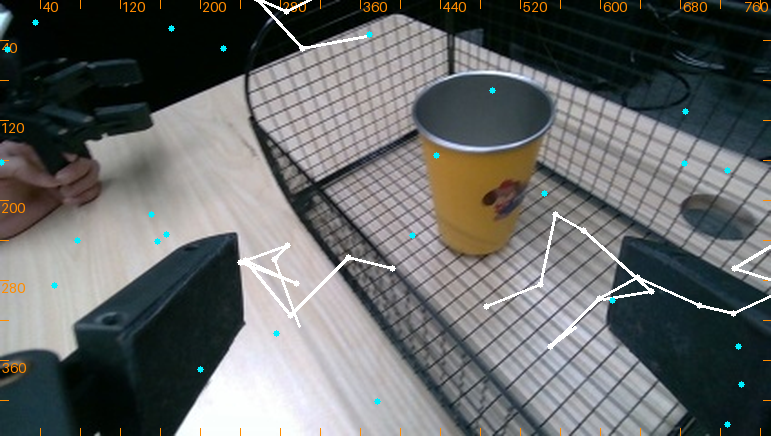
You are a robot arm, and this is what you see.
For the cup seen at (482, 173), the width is 6.8 cm.
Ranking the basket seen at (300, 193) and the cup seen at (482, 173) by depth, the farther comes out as the basket.
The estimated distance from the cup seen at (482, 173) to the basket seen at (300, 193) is 19.6 cm.
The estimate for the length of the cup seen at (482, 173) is 11.7 cm.
